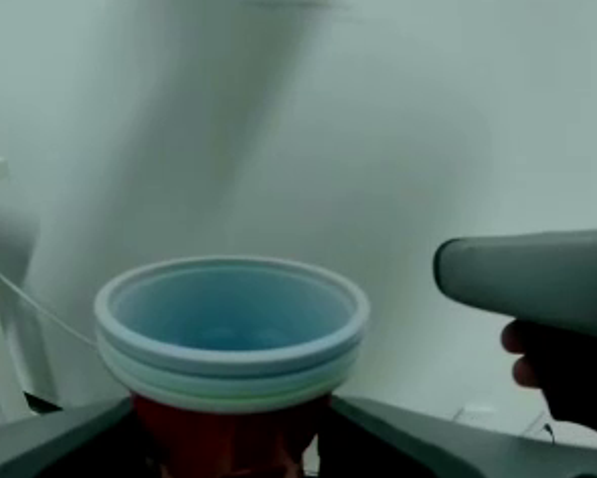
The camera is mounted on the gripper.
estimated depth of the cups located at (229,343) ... 9.6 cm
